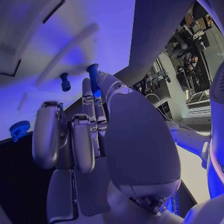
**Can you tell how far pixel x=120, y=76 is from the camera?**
28.9 cm

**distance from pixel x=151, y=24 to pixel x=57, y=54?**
15.4 cm

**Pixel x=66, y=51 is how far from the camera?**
7.3 cm

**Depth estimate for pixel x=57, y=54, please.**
7.1 cm

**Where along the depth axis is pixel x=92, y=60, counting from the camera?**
11.2 cm

